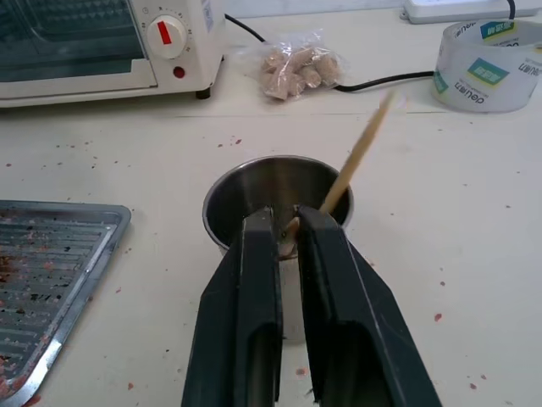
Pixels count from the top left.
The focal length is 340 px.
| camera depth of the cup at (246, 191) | 16.4 centimetres |
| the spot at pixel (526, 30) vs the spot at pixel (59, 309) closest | the spot at pixel (59, 309) |
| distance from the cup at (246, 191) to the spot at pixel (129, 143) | 25.4 centimetres |
